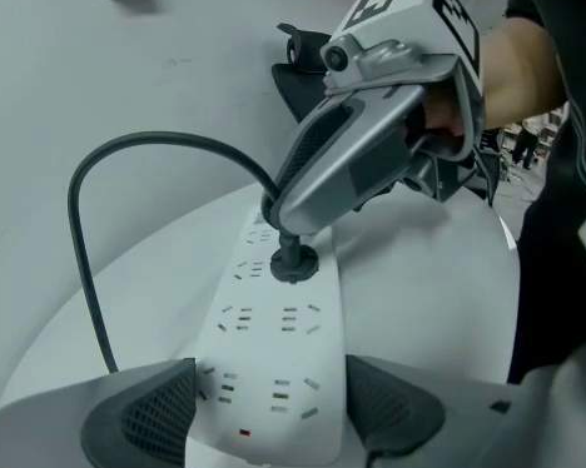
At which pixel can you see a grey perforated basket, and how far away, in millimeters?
can't see any grey perforated basket
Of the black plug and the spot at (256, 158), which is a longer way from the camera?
the spot at (256, 158)
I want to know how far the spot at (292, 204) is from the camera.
92 mm
